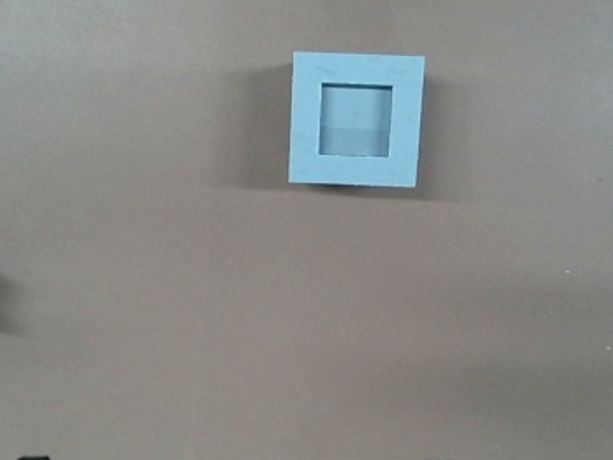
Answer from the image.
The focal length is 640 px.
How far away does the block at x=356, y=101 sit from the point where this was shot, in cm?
Somewhere near 45 centimetres.
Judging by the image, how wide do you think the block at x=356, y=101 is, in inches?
Best guess: 3 inches.
